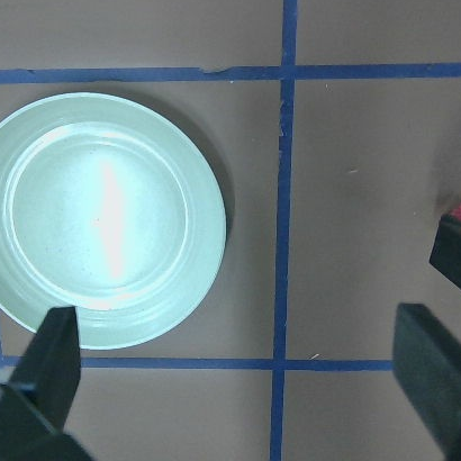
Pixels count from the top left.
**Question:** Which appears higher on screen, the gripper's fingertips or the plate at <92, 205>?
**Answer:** The plate at <92, 205>

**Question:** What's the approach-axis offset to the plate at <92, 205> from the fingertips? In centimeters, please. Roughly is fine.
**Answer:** 25 cm

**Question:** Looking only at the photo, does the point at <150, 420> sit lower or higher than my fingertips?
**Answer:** Lower

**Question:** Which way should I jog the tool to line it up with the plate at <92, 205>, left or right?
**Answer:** Left

